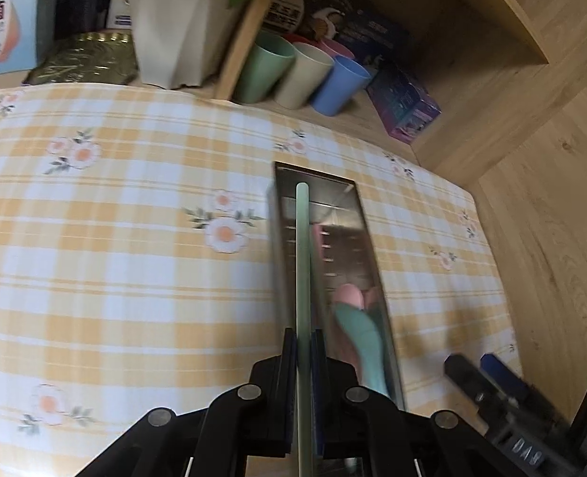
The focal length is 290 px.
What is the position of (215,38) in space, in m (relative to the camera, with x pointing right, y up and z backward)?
(-0.104, 0.268, -0.312)

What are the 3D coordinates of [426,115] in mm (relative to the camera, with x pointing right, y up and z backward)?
(269, 257, -516)

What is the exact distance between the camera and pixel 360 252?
0.28 metres

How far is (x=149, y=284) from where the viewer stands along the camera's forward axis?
20.4cm

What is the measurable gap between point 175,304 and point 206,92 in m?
0.33

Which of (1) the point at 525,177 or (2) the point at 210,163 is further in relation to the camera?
(1) the point at 525,177

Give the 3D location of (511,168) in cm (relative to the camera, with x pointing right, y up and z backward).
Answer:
(44.8, 15.7, -46.9)

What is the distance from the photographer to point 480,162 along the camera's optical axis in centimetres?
50.0

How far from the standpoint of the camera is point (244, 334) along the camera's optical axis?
0.22 meters

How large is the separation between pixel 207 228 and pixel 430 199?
38.1 cm

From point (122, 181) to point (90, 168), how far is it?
0.04 meters

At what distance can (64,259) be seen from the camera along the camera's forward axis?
18.0cm

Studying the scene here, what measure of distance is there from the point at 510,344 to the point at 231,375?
46.9 cm

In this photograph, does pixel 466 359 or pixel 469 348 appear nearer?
pixel 466 359

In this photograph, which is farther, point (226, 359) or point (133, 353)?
point (226, 359)

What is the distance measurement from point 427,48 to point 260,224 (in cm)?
63.2

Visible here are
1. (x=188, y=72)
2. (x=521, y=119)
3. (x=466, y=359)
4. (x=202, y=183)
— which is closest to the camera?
(x=466, y=359)

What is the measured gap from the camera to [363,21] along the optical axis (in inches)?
19.06

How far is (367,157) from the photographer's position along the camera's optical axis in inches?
17.05

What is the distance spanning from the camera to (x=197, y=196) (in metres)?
0.26

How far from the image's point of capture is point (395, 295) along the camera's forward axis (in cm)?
30.9

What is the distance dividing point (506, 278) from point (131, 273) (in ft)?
1.98

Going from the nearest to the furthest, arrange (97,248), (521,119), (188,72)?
(97,248) → (188,72) → (521,119)
